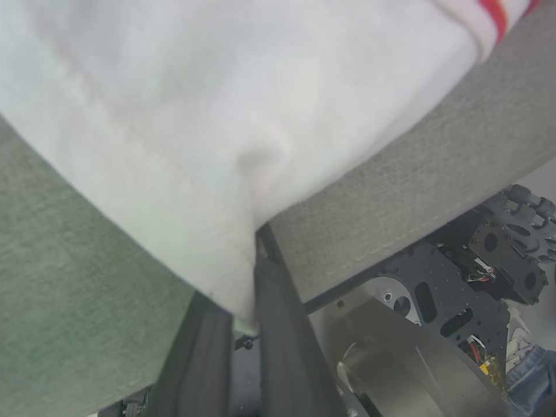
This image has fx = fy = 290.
| the point at (462, 255) depth beyond the point at (474, 75) | 30 cm |
| viewer distance to the point at (44, 261) | 7 cm |
| lens-to-point at (262, 141) distance | 8 cm |
| the point at (474, 75) distance from the point at (259, 73) | 8 cm |
| the point at (95, 292) z distance from camera | 8 cm |
| camera-to-point at (540, 23) distance | 10 cm |
| d(the point at (95, 292), the point at (262, 141)) | 7 cm |
